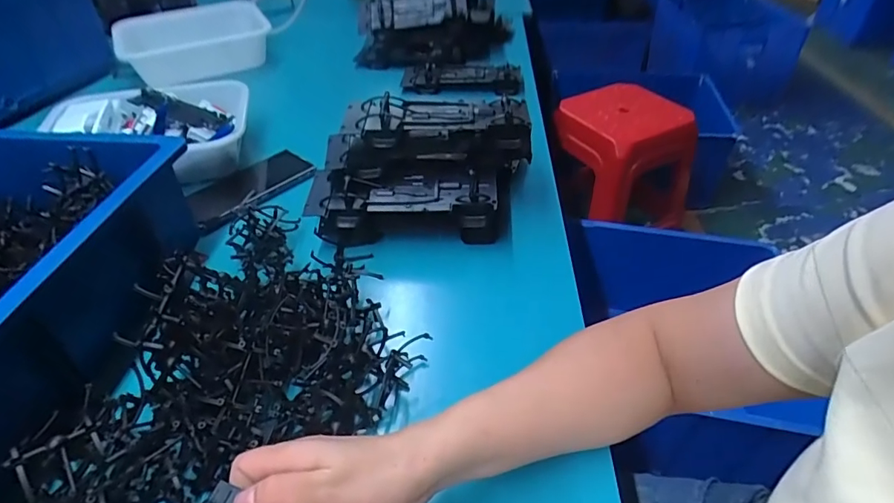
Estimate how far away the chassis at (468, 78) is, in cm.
79.4
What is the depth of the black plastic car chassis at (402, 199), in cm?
50.6
